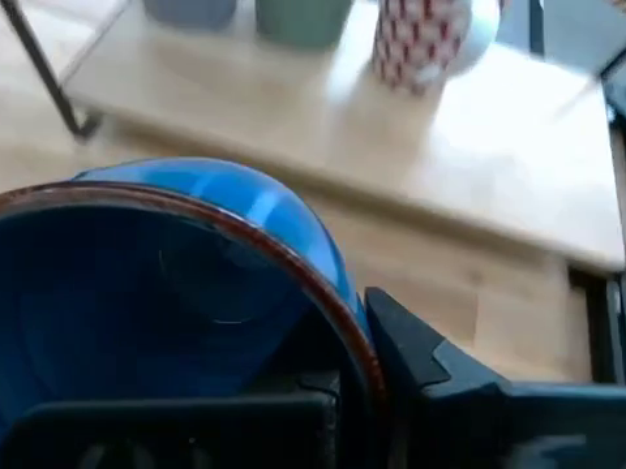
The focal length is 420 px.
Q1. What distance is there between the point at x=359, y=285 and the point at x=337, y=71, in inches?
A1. 6.6 inches

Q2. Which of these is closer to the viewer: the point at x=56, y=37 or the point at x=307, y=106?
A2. the point at x=307, y=106

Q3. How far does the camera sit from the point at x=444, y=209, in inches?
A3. 11.4 inches

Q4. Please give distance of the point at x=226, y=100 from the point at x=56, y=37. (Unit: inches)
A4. 7.3 inches

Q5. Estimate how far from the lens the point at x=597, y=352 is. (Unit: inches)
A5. 12.0 inches

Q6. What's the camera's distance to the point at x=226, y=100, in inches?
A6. 11.8 inches

